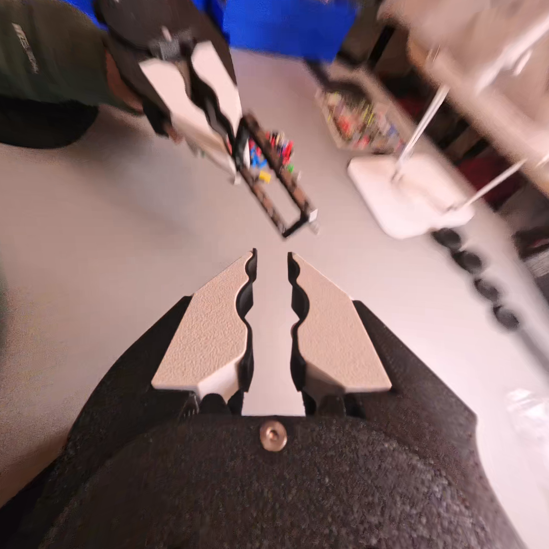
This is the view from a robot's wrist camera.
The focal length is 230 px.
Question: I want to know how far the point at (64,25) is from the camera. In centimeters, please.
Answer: approximately 21.5 cm

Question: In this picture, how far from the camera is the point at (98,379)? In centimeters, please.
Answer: approximately 19.4 cm

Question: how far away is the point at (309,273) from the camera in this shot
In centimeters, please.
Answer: approximately 11.0 cm

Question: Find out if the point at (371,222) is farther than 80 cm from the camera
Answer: no

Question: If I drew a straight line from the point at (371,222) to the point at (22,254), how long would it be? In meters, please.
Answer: approximately 0.423 m

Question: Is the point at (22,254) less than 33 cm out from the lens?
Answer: yes

